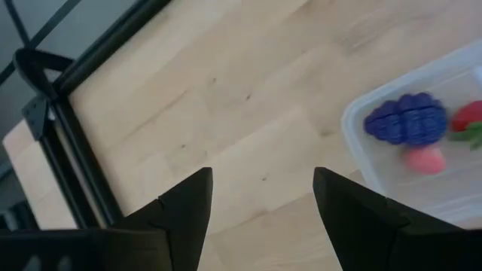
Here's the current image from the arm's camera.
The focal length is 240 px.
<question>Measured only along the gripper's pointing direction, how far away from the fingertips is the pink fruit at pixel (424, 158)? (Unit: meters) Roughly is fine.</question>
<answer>0.10 m</answer>
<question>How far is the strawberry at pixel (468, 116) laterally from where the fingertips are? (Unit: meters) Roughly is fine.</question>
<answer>Right: 0.19 m</answer>
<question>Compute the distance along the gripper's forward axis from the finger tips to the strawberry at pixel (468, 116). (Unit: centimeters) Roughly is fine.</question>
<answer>11 cm</answer>
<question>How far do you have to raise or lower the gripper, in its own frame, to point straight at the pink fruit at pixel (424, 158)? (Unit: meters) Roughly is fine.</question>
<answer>Down: 0.04 m</answer>
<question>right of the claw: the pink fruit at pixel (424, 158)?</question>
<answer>Yes</answer>
